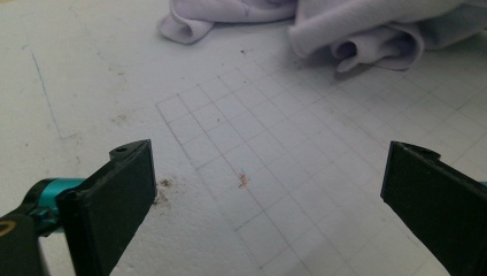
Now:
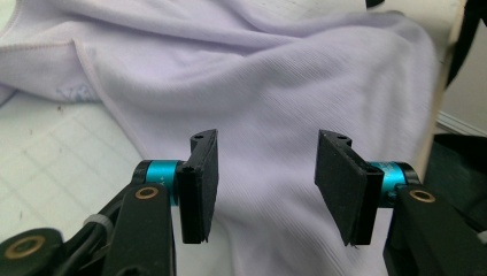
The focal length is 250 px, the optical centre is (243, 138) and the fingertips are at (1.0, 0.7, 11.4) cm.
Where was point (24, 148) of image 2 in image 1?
[218, 75]
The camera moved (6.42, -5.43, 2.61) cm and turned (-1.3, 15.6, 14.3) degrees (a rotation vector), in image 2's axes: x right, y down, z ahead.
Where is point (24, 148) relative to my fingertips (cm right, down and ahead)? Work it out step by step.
Same point in image 1: (218, 75)
Lens distortion: small
Corrected for the turn = (218, 75) rotated by (1.3, -15.6, -14.3) degrees = (128, 82)
Disparity in x = 128 - 24 = 104 px
Pixels from centre = 128 - 243 = -115 px
Depth = (focal length × move right - pixels from centre × move ahead) / disparity = (250 × 6.42 - (-115) × 2.61) / 104 = (1605 - (-300.15)) / 104 = 1905.15 / 104 = 18.3 cm
Right of the camera ≈ -16.2 cm
Down from the camera ≈ 0.8 cm
Offset = (right, down, depth) - fingertips = (-16.2, 0.8, 18.3) - (1.0, 0.7, 11.4) = (-17.2, 0.1, 6.9) cm
Between the fingers? no
